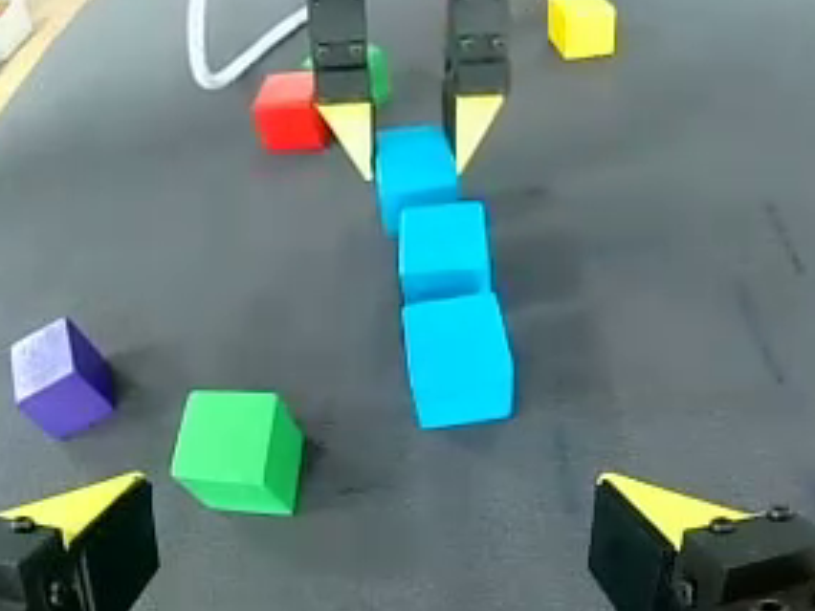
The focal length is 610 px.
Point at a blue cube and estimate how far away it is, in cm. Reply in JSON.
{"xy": [463, 371], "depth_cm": 17.2}
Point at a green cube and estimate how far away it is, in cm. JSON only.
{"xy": [239, 451], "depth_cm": 16.4}
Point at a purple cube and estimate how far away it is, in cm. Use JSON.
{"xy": [61, 371], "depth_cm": 19.1}
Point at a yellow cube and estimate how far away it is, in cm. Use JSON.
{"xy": [583, 21], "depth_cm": 30.1}
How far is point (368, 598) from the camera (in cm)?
15.9
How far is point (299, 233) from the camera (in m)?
0.261
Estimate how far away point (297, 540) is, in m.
0.174
